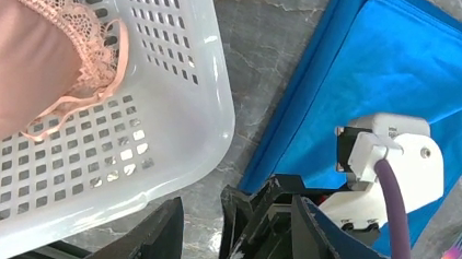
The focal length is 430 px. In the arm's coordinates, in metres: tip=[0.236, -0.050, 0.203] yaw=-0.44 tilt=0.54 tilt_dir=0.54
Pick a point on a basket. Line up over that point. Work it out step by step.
Basket: at (21, 195)
Where the gripper would land: (167, 97)
Offset right in the image: about -0.092 m
Offset up in the image: about -0.047 m
Image right, in the arm's axes = (cos(yaw), sin(yaw)) = (cos(-0.44), sin(-0.44)) = (0.905, -0.426)
Image up, in the arm's axes = (-sin(yaw), cos(yaw)) = (0.426, 0.905)
Move = offset right * image right + offset up * image up = -0.092 * (0.905, -0.426) + (-0.047) * (0.426, 0.905) = (-0.103, -0.003) m
Target = tip + move = (0.236, -0.050) + (-0.103, -0.003) = (0.133, -0.053) m
Distance to move = sqrt((-0.103)^2 + (-0.003)^2) = 0.103 m
Lined up already (within 0.02 m)? 0.103 >= 0.02, so no
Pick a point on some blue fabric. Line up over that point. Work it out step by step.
Blue fabric: at (385, 53)
Where the gripper would land: (167, 97)
Offset right in the image: about 0.200 m
Offset up in the image: about 0.003 m
Image right, in the arm's axes = (cos(yaw), sin(yaw)) = (cos(-0.44), sin(-0.44)) = (0.905, -0.426)
Image up, in the arm's axes = (-sin(yaw), cos(yaw)) = (0.426, 0.905)
Move = offset right * image right + offset up * image up = 0.200 * (0.905, -0.426) + 0.003 * (0.426, 0.905) = (0.182, -0.082) m
Target = tip + move = (0.236, -0.050) + (0.182, -0.082) = (0.418, -0.132) m
Distance to move = sqrt(0.182^2 + (-0.082)^2) = 0.200 m
Lined up already (within 0.02 m)? 0.200 >= 0.02, so no
